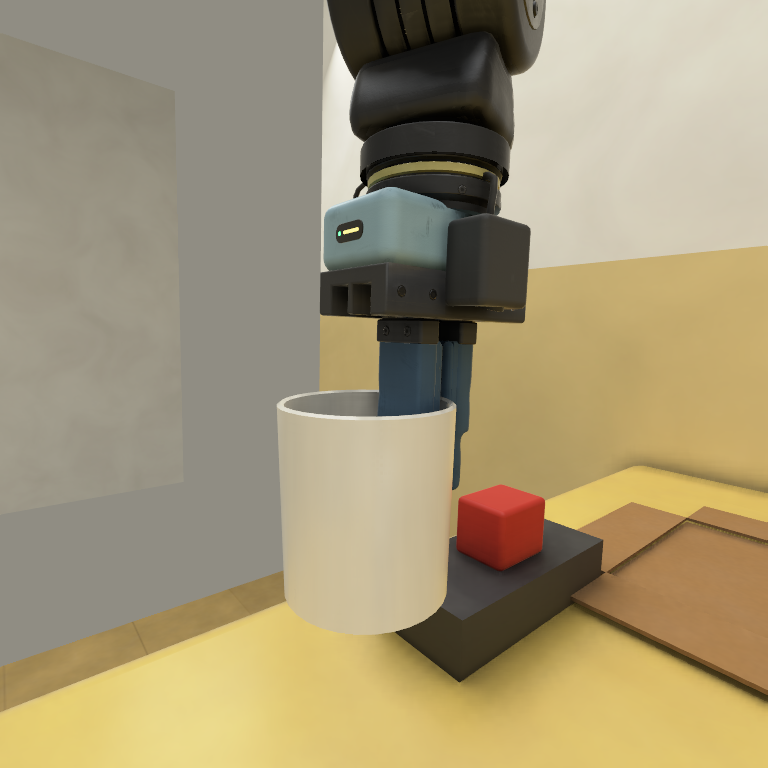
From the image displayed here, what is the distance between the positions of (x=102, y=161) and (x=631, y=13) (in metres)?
2.937

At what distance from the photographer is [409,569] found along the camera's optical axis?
0.183 m

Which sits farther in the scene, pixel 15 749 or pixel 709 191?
pixel 709 191

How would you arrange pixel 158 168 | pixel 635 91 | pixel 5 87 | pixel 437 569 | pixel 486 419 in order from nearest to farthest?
1. pixel 437 569
2. pixel 635 91
3. pixel 486 419
4. pixel 5 87
5. pixel 158 168

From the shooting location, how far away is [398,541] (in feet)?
0.586

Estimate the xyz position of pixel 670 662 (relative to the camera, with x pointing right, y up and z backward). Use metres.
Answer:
(0.187, -0.181, -0.301)

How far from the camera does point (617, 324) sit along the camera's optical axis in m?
0.788

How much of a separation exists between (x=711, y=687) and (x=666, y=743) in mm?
65

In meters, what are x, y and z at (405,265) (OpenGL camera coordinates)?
(0.009, 0.047, -0.183)

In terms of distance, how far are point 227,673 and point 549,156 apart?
93.3 cm

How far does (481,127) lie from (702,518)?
53.3 centimetres

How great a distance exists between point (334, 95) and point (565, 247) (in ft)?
3.098

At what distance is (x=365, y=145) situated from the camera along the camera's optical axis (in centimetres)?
20.6

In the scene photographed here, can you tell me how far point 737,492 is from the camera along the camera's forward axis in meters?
0.644

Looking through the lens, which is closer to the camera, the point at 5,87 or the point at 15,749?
the point at 15,749

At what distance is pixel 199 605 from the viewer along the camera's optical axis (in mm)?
1788

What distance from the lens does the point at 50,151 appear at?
2.561m

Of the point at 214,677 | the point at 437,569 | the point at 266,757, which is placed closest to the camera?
the point at 437,569

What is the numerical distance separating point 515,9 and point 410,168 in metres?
0.070

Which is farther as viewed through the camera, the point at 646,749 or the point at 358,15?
the point at 646,749

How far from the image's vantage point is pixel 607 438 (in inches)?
31.92

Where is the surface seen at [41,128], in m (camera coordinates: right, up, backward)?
(-1.872, 1.396, -2.526)

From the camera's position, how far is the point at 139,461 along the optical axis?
3.015 m
